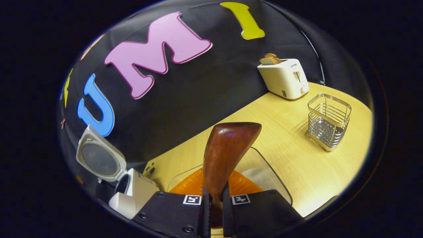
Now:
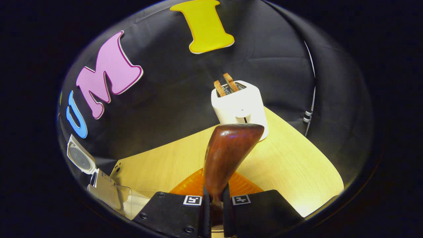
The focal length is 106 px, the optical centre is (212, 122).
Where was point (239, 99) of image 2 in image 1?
[290, 64]
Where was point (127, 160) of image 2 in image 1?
[164, 157]
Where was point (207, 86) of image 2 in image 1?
[252, 64]
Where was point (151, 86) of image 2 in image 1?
[213, 59]
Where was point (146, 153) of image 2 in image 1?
[193, 138]
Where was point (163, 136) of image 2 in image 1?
[217, 112]
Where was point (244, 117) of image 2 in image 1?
[296, 74]
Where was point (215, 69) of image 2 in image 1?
[257, 52]
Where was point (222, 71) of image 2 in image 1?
[261, 53]
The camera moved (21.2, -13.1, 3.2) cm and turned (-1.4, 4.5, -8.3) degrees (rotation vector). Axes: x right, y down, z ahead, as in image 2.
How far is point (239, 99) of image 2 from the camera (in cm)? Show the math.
Same point in image 1: (290, 64)
Lens distortion: too large to triangulate
Estimated depth ≈ 20.8 cm
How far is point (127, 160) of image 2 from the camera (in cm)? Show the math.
Same point in image 1: (164, 157)
Lens distortion: too large to triangulate
Estimated depth ≈ 48.5 cm
